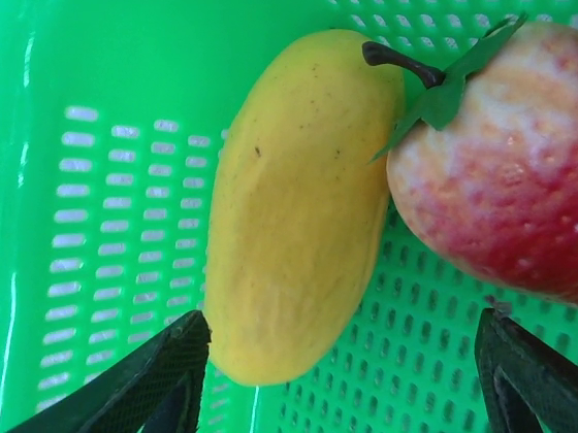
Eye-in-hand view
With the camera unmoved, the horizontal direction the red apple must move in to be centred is left.
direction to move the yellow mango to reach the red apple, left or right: right
